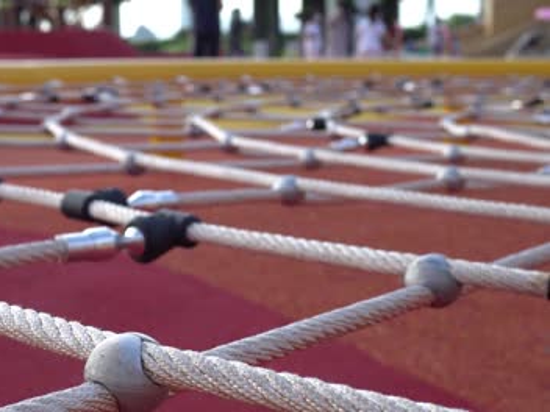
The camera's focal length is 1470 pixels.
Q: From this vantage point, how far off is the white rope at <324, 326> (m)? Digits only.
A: 0.958
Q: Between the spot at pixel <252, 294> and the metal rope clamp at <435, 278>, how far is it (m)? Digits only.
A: 0.399
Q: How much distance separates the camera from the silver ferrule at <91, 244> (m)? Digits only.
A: 1.177
